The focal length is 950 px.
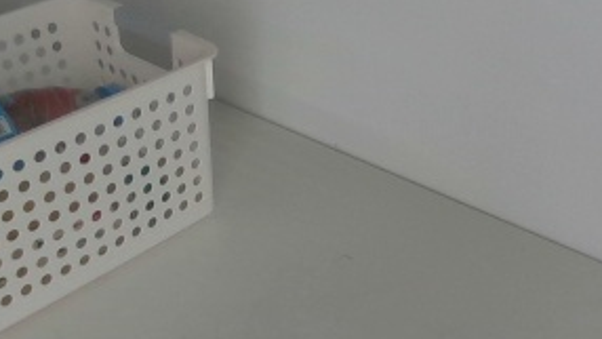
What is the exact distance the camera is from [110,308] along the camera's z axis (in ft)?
2.248

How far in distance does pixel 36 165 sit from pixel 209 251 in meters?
0.167

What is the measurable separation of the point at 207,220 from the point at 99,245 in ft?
0.350

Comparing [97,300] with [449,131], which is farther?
[449,131]

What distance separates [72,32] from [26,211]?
243mm

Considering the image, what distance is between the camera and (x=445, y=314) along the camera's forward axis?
66.3 centimetres

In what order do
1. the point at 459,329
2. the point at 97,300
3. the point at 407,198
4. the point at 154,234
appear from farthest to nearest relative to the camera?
1. the point at 407,198
2. the point at 154,234
3. the point at 97,300
4. the point at 459,329

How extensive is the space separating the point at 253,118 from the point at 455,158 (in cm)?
23.7

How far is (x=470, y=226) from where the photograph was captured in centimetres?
75.9

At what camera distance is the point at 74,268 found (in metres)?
0.691

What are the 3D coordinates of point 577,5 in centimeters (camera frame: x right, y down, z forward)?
(18.2, -10.8, 62.6)

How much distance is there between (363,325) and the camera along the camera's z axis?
65.8 cm

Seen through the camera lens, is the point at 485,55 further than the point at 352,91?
No

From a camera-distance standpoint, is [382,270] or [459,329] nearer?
[459,329]

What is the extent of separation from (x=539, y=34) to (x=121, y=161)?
305 mm

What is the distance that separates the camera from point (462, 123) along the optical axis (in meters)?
0.742

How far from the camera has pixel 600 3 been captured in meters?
0.614

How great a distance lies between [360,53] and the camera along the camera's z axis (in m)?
0.784

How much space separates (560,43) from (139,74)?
33.6cm

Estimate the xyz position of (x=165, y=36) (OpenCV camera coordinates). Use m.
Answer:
(-0.104, -0.102, 0.751)

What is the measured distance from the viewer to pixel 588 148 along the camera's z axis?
67.2cm

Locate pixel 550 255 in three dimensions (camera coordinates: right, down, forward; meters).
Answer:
(0.191, 0.066, 0.717)

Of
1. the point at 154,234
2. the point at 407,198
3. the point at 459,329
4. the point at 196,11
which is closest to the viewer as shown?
the point at 459,329
